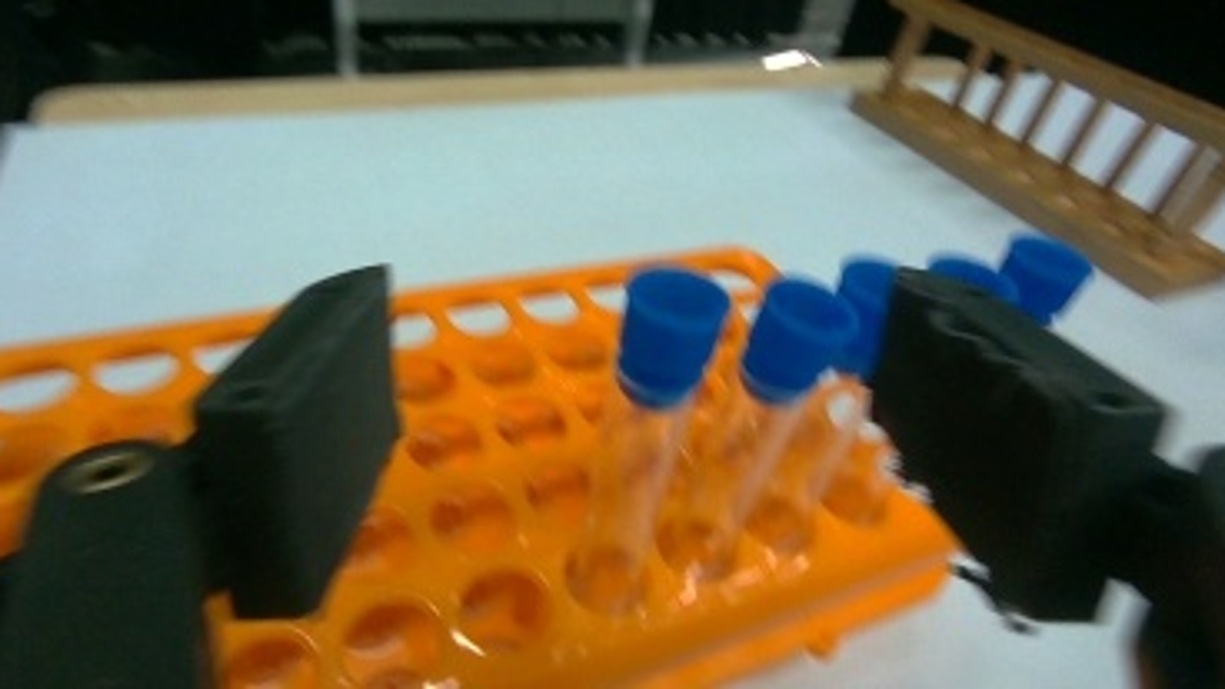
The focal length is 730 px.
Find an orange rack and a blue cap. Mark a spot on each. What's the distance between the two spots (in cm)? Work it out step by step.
Orange rack: at (454, 614), depth ≈ 14.1 cm
Blue cap: at (807, 324), depth ≈ 10.1 cm
Offset across the image ≈ 8.1 cm
Depth offset = 14.1 - 10.1 = 4.0 cm
Total distance = sqrt(offset across the image^2 + depth offset^2) = sqrt(8.1^2 + 4.0^2) = 9.0 cm
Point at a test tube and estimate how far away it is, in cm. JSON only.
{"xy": [684, 291], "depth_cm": 11.4}
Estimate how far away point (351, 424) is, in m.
0.081
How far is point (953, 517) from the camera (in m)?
0.082
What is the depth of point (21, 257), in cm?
28.3
